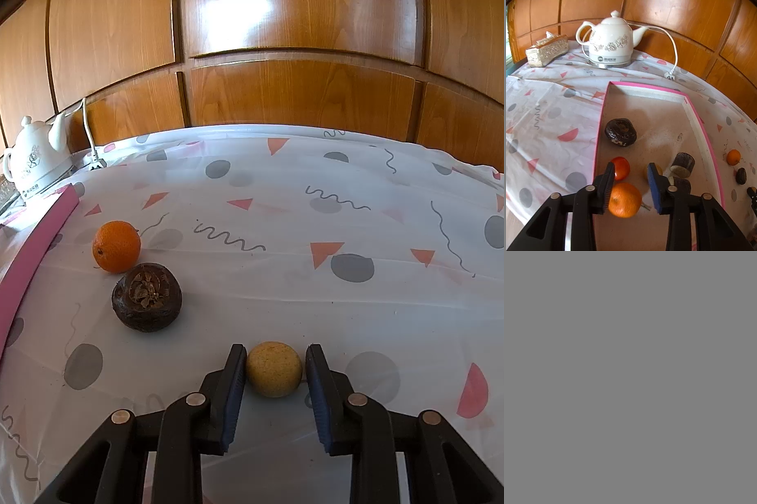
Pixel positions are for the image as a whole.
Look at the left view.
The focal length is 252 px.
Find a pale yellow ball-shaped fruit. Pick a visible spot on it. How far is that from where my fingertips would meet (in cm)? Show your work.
Where the fingertips would meet: at (277, 353), depth ≈ 12.9 cm
Pale yellow ball-shaped fruit: at (274, 370), depth ≈ 10.0 cm
Forward = object depth - fingertip depth = 10.0 - 12.9 = -2.9 cm
Right of the fingertips ≈ -0.2 cm
Down from the fingertips ≈ -0.1 cm
Distance = √(forward² + right² + down²) = √((-2.9)² + (-0.2)² + (-0.1)²) = 2.9 cm
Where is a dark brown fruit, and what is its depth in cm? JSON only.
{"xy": [146, 302], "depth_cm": 12.2}
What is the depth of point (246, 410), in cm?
10.4
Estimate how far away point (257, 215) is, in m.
0.21
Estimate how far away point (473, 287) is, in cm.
15.1
